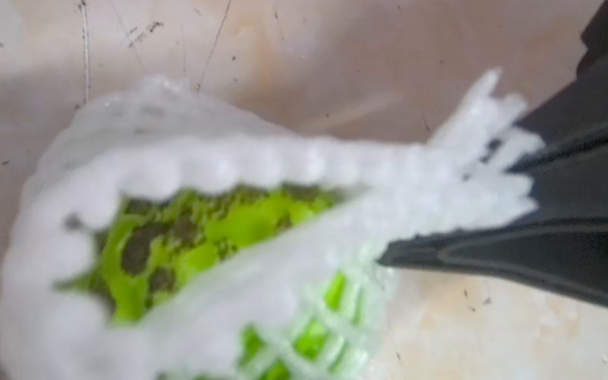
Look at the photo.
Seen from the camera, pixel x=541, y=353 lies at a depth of 221 millimetres.
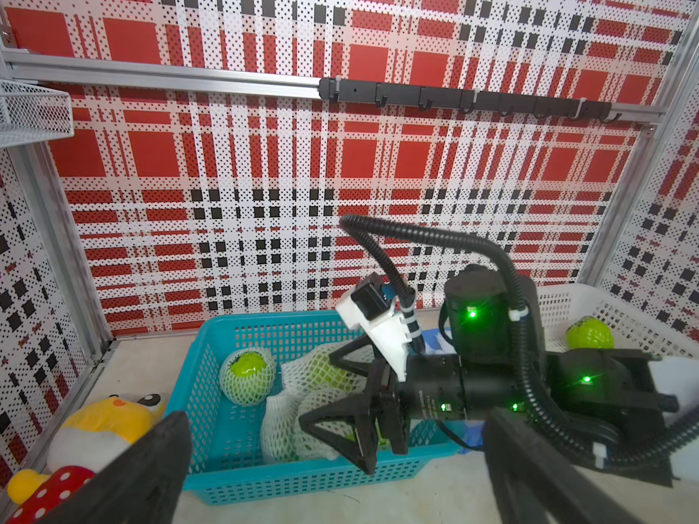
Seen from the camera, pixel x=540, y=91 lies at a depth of 616 millimetres.
